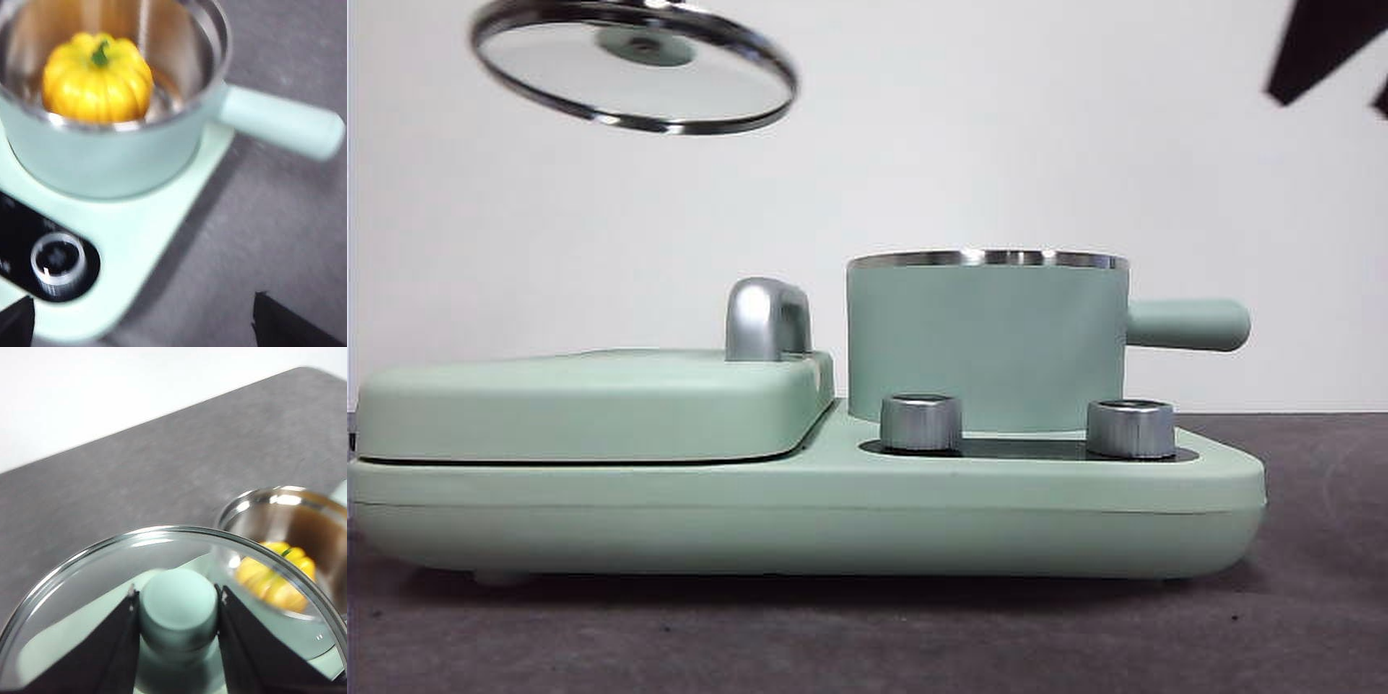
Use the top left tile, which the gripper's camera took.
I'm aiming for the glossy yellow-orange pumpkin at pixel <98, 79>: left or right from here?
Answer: left
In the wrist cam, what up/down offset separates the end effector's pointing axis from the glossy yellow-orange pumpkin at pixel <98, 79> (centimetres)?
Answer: 5.7 cm up
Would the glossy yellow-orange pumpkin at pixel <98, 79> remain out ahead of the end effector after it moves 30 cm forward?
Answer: no
